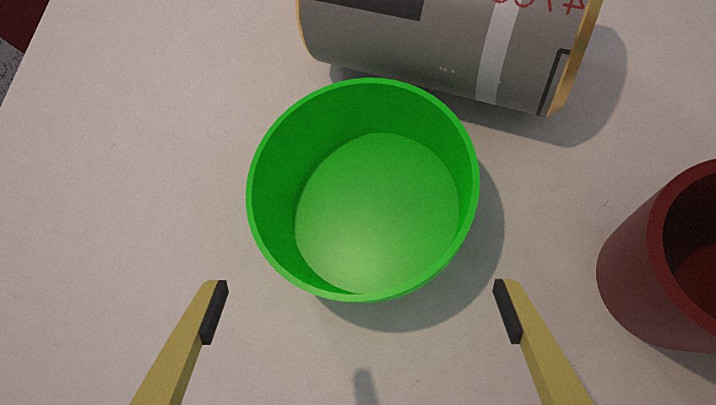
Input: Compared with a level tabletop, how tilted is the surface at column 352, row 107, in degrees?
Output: ~83 deg
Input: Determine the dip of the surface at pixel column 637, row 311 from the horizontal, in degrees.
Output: ~88 deg
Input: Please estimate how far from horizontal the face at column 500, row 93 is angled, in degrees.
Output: ~88 deg
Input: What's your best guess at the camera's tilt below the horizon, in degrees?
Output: ~69 deg
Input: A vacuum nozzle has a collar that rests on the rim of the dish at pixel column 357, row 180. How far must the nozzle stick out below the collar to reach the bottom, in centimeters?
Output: ~4 cm
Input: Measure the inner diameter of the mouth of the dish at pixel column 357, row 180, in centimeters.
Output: ~9 cm
